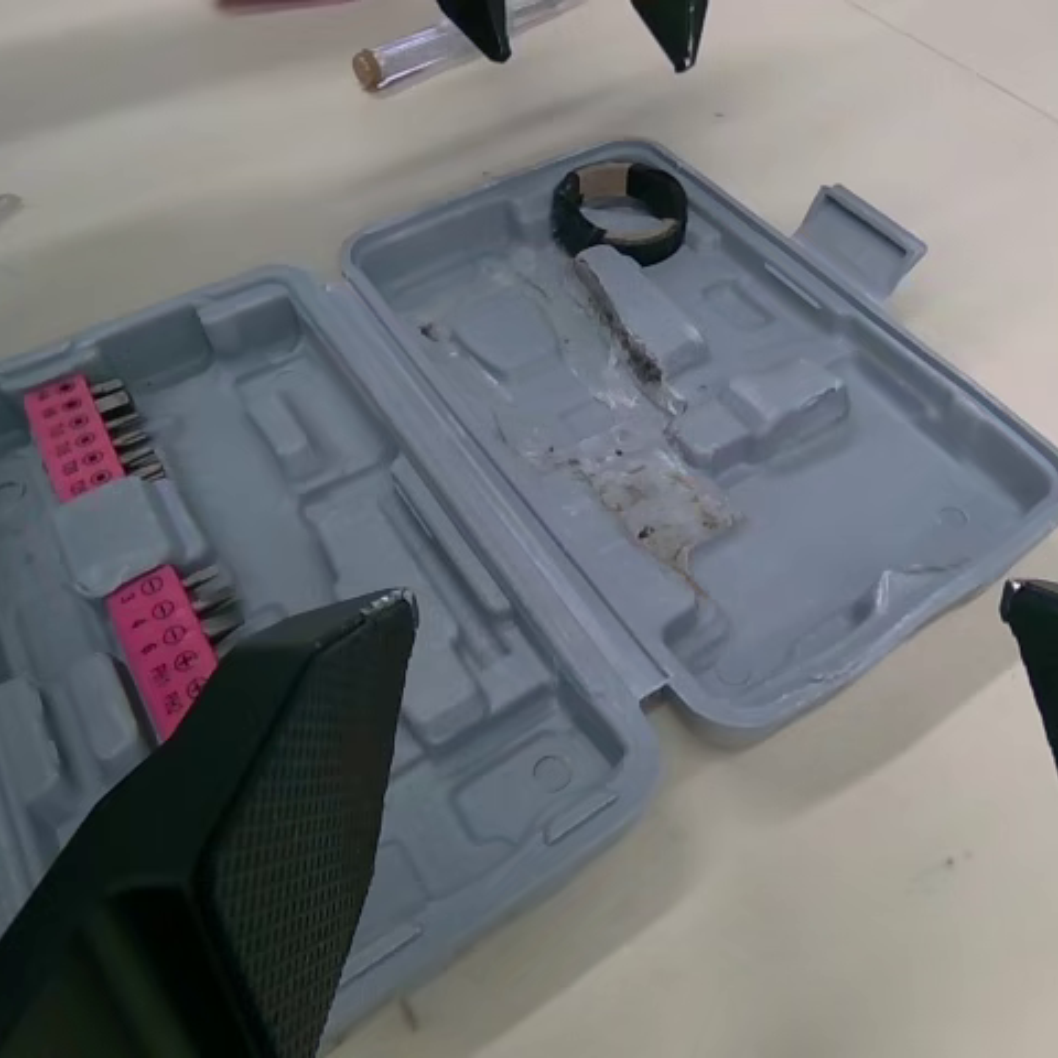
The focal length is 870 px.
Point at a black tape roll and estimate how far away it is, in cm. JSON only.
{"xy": [602, 181], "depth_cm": 29.9}
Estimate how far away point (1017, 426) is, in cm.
22.3
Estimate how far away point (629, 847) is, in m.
0.18
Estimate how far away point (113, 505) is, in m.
0.21
